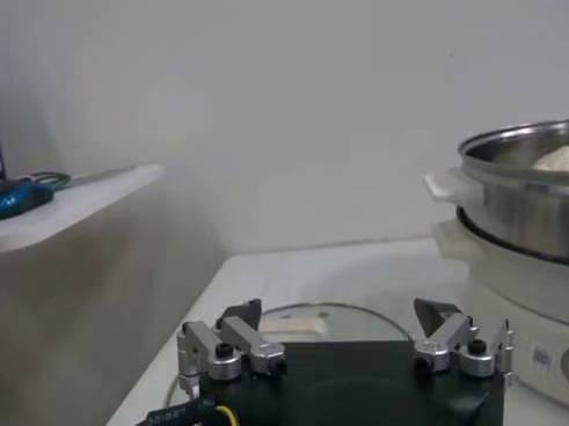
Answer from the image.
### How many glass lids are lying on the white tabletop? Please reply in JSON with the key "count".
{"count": 1}

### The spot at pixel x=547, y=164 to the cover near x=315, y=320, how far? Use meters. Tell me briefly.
Approximately 0.312 meters.

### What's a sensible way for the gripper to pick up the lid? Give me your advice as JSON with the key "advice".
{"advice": "Grip it gently by its handle, keep it level while lifting, and avoid knocking the glass against anything."}

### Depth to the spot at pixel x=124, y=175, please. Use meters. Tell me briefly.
Estimated at 0.638 meters.

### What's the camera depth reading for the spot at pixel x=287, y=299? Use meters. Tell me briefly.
It's about 0.595 meters away.

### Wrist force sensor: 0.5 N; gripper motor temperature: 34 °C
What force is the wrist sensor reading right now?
The wrist force sensor is reading 0.5 N.

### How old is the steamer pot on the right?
I can't tell its age from a photo.

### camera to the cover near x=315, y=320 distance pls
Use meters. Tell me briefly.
I'd estimate 0.406 meters.

